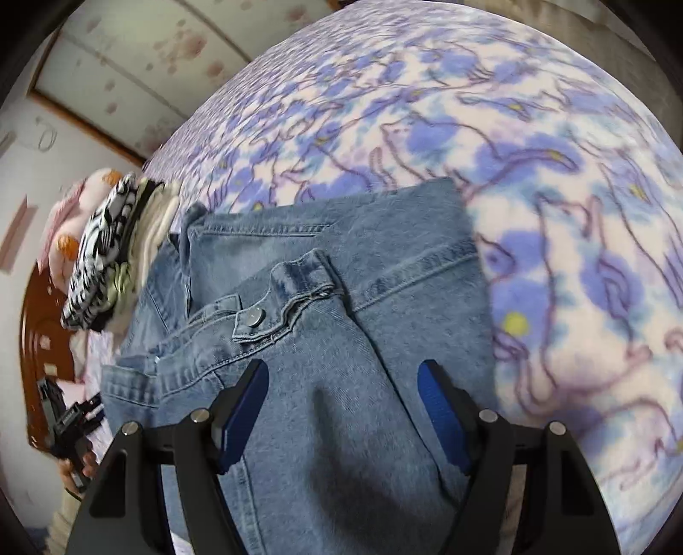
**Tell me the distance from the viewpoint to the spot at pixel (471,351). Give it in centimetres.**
11

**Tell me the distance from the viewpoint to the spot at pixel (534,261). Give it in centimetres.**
11

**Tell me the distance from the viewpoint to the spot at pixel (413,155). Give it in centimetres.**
17

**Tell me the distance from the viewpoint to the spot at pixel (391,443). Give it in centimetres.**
11

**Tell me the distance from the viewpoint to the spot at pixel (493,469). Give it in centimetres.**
5

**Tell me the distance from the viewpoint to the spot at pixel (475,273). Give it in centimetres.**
12

